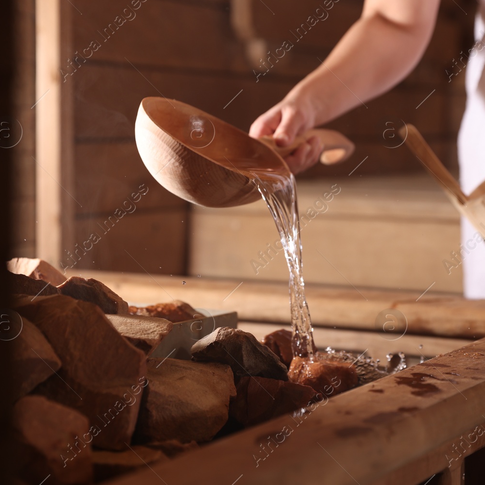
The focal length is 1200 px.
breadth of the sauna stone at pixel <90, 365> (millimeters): 109
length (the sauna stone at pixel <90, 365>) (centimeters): 17.0
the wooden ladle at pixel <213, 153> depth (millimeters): 1611
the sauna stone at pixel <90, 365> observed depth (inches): 49.4
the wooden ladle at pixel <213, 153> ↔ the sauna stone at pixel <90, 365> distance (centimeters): 44.5
